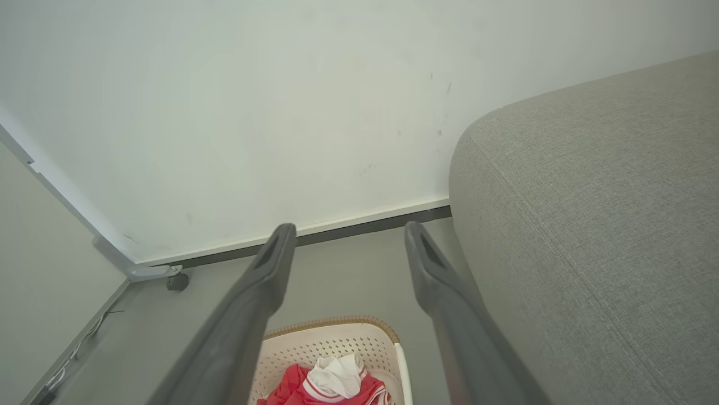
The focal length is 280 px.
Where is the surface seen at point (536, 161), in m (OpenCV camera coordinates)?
(0.207, -0.071, 0.307)

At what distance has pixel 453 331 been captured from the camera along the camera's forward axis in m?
0.062

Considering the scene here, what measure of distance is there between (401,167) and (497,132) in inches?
12.06

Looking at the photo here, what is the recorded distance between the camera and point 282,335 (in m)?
0.454

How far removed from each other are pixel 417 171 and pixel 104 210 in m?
0.950

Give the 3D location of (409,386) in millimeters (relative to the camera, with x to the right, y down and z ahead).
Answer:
(60, 201, 320)

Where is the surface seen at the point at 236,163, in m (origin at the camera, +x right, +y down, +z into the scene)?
(-0.321, -0.151, 0.683)

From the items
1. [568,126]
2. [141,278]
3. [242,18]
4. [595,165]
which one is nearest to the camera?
[595,165]

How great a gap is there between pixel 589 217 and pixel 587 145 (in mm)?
108

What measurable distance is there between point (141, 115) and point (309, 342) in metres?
0.658

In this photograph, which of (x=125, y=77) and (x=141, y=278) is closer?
(x=125, y=77)

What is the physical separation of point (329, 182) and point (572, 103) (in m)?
0.524

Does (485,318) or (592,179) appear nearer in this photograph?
(485,318)

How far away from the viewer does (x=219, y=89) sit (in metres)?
0.576

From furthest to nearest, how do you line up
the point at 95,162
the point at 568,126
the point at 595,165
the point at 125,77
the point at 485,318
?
the point at 95,162 → the point at 125,77 → the point at 568,126 → the point at 595,165 → the point at 485,318

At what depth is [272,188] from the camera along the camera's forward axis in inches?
28.62

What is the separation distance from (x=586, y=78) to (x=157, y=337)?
49.05 inches

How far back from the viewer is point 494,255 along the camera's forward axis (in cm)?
33.1

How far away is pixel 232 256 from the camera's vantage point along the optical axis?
88.2 centimetres

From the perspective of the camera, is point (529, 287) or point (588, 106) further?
point (588, 106)

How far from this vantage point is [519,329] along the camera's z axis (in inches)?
10.89

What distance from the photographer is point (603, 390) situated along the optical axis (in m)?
0.176

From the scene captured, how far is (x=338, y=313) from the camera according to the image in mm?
621
